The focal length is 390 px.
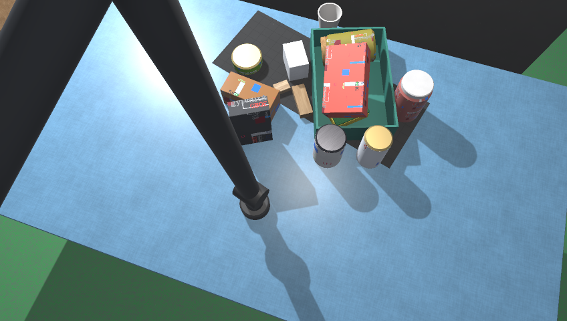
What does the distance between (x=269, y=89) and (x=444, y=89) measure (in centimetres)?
48.2

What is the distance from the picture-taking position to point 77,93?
42.36 inches

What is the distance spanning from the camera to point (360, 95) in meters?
0.905

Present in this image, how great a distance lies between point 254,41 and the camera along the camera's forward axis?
3.701ft

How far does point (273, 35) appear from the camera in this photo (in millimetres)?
1136

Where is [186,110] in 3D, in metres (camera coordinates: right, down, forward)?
(-0.104, -0.054, 0.414)

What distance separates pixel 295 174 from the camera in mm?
981

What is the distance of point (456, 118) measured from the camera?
1.030 m

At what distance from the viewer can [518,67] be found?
57.71 inches

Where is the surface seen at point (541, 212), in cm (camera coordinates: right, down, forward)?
(62.3, 12.7, 93.7)

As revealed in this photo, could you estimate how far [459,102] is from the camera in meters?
1.047

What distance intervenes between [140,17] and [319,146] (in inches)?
25.73

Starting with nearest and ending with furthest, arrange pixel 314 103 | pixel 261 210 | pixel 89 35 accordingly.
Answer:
pixel 89 35, pixel 261 210, pixel 314 103

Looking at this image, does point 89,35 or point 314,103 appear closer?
point 89,35

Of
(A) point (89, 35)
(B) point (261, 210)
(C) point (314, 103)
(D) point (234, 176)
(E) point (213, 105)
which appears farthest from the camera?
(C) point (314, 103)

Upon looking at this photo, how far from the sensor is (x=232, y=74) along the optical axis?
3.293ft

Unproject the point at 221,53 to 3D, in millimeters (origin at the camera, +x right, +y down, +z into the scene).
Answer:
(-178, -309, 1116)

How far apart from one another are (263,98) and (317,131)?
0.148 m

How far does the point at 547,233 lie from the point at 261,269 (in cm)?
68.3

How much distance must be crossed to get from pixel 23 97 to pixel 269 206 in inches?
28.52

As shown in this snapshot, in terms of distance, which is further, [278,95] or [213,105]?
[278,95]

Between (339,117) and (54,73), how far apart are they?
79.6 cm

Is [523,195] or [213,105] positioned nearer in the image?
[213,105]
